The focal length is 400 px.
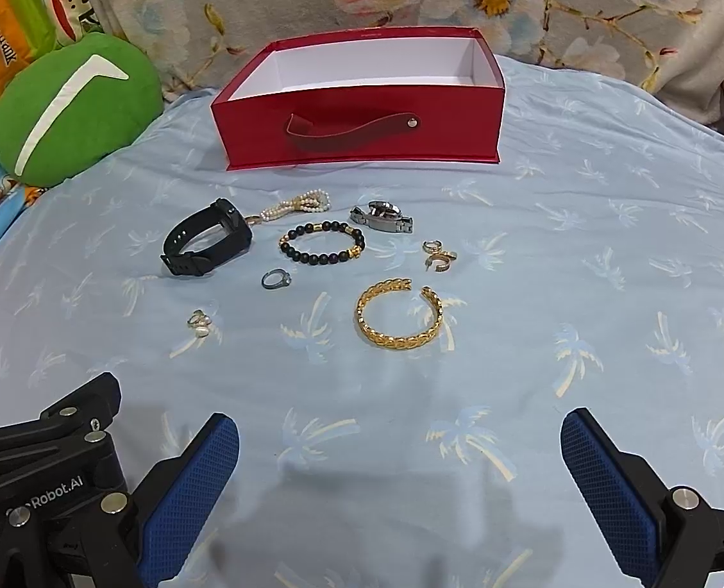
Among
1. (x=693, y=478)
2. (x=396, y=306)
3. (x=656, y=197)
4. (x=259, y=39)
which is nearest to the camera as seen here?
(x=693, y=478)

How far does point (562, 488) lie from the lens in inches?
6.95

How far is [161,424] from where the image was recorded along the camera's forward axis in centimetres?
22.8

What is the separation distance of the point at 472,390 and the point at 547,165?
314mm

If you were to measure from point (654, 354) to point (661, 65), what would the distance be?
0.614 m

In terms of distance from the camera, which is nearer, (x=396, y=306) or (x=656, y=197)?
(x=396, y=306)

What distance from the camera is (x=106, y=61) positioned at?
21.20 inches

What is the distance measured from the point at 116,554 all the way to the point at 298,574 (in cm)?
14.4

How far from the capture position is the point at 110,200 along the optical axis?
0.451 meters

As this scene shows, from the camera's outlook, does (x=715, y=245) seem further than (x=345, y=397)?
Yes

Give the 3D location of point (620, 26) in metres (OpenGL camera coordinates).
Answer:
(0.426, 0.471, -0.459)

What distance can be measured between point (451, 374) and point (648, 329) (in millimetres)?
158

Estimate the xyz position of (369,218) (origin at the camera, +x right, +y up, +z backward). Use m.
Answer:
(0.006, 0.065, -0.339)

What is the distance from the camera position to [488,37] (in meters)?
0.554

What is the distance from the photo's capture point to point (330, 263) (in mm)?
316

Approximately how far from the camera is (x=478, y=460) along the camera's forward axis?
19.6cm

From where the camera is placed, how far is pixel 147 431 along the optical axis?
0.735 feet
